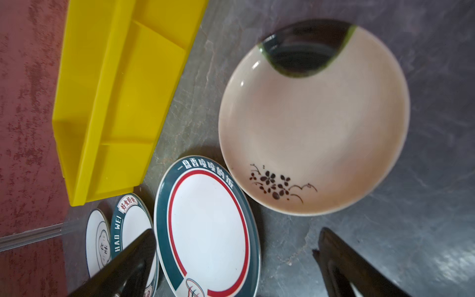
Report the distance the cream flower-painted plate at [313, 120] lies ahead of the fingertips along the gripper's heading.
78 mm
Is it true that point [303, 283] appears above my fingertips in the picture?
No
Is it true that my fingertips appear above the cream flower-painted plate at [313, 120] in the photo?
No
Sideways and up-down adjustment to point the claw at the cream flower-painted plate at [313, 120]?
Right by 72 mm; up by 39 mm
